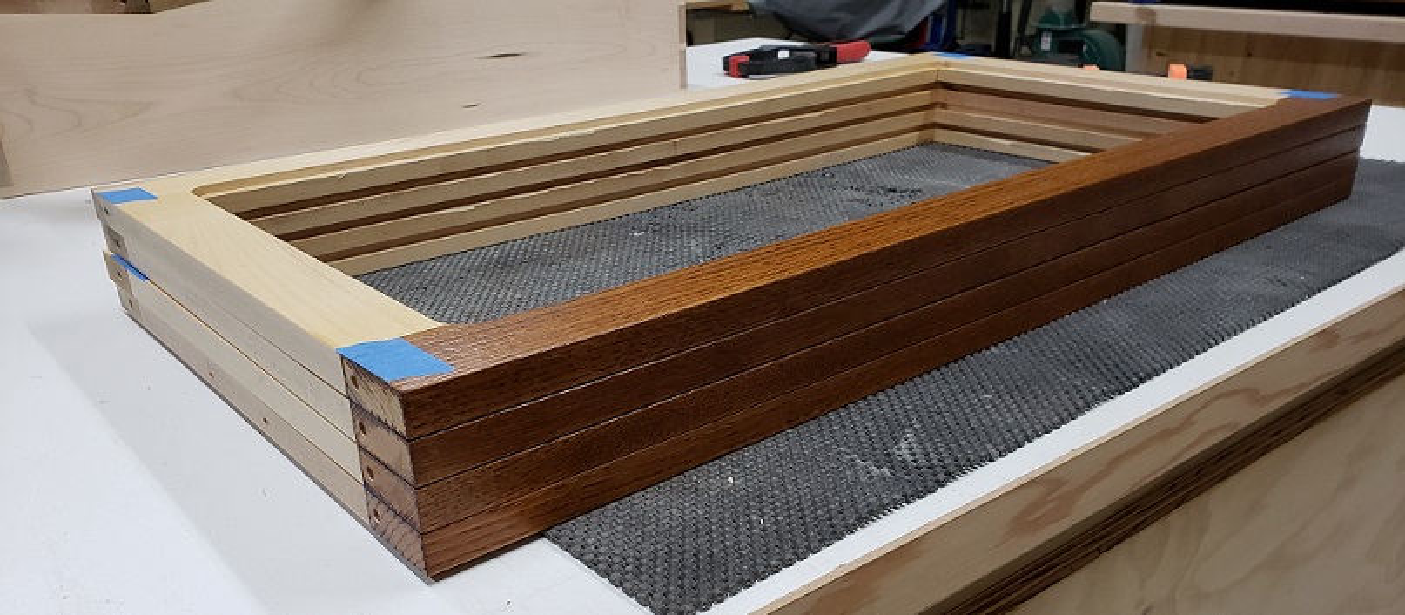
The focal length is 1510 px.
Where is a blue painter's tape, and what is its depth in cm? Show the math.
Location: (396, 359)
Edges: (336, 351), (453, 368)
Apparent size = √((453 − 336)² + (368 − 351)²) = 118 px
Physical size ≈ 5.5 cm
Distance from the camera = focal length × physical size / apparent size = 1510 × 5.5 / 118 = 70.4 cm
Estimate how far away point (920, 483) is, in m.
0.76
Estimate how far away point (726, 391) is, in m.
0.78
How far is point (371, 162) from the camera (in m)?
1.04
